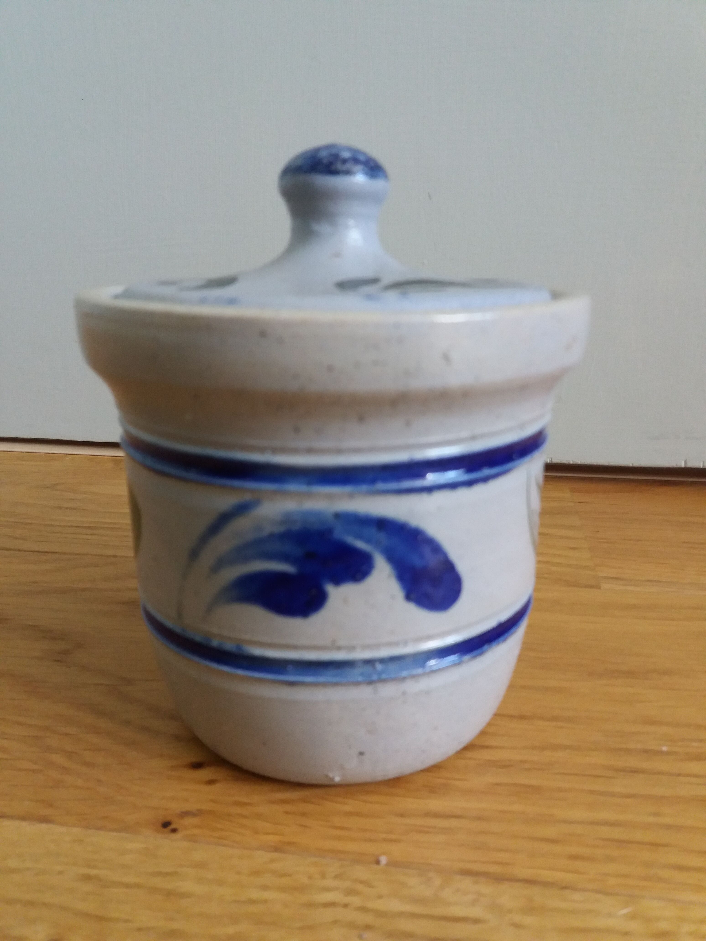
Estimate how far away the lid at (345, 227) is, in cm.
17.1
